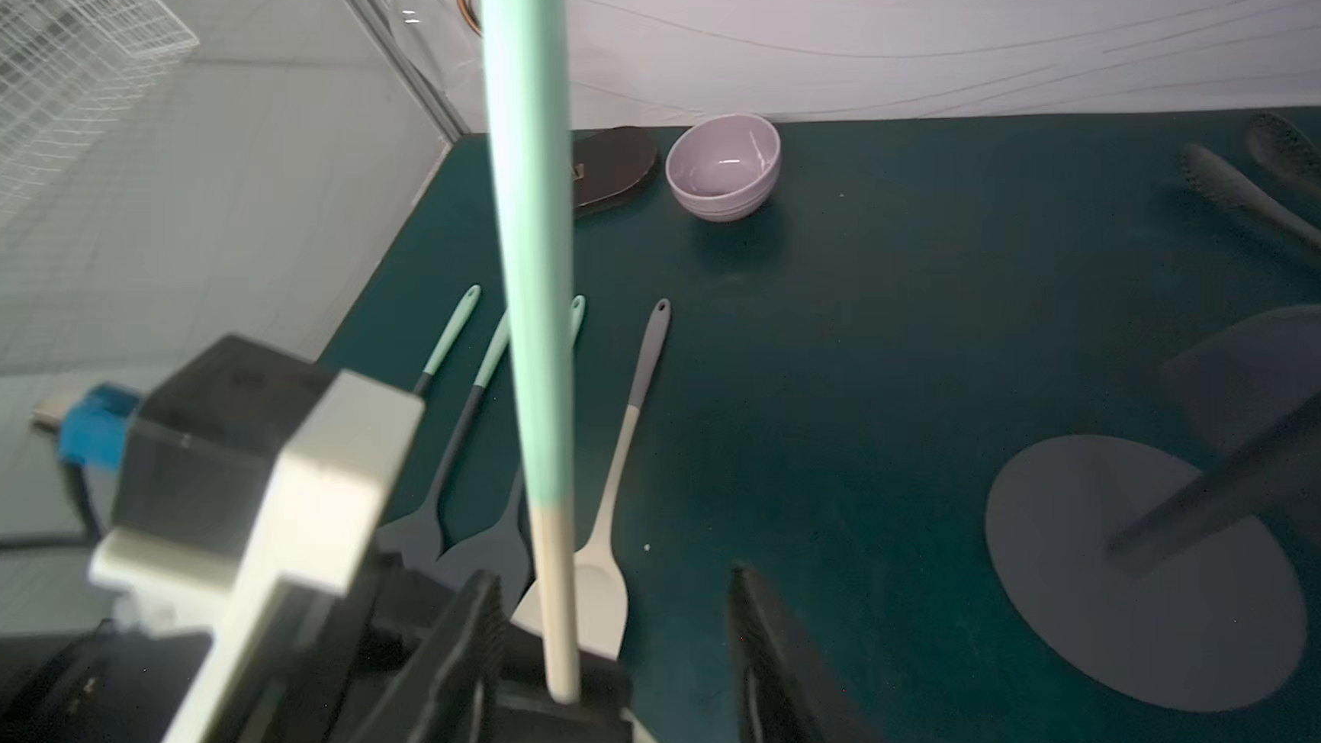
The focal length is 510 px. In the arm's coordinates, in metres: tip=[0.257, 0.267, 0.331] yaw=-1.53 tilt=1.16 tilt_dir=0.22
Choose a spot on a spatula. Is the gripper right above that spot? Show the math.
Spatula: pixel (602, 602)
Going straight down, the gripper lands at: (788, 700)
Offset right in the image ≈ -0.123 m
Offset up in the image ≈ 0.056 m
Image right, in the arm's axes = (cos(yaw), sin(yaw)) = (cos(-1.53), sin(-1.53)) = (0.041, -0.999)
Image up, in the arm's axes = (-sin(yaw), cos(yaw)) = (0.999, 0.041)
Move = offset right * image right + offset up * image up = -0.123 * (0.041, -0.999) + 0.056 * (0.999, 0.041) = (0.051, 0.125) m
New position = tip + move = (0.257, 0.267) + (0.051, 0.125) = (0.308, 0.392) m
Length of the move = sqrt(0.051^2 + 0.125^2) = 0.135 m
Lined up (within 0.02 m)? 0.135 >= 0.02, so no
